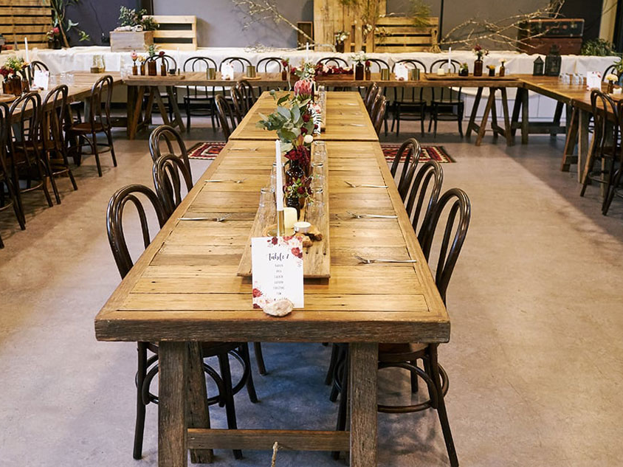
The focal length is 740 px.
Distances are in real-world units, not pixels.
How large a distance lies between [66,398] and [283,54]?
22.7 feet

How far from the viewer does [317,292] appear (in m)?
1.77

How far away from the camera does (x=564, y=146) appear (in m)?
6.96

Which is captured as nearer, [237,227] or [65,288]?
[237,227]

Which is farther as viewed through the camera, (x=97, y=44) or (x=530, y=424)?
(x=97, y=44)

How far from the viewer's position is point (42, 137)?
455 cm

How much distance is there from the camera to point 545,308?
3.21 m

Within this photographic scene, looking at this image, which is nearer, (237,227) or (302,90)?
(237,227)

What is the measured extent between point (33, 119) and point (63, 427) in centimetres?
267

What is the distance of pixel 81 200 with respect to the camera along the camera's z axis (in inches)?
195

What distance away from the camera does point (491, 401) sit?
245cm

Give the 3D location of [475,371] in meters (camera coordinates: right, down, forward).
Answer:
(0.58, 0.49, 2.65)

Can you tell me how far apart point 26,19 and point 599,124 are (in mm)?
7168

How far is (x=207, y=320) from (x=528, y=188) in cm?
415

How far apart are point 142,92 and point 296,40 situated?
363 cm

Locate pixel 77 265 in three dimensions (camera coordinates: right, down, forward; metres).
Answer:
(-1.18, 0.16, 3.69)

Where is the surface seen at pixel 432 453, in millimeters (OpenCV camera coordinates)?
(354, 646, 2178)

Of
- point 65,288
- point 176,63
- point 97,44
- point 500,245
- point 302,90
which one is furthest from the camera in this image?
point 97,44

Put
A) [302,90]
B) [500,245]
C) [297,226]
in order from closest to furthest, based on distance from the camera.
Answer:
[297,226] → [302,90] → [500,245]

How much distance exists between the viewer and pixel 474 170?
5.93 m

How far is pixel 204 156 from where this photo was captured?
6.37 m

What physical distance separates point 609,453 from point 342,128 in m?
2.55

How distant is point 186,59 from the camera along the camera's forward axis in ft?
28.0
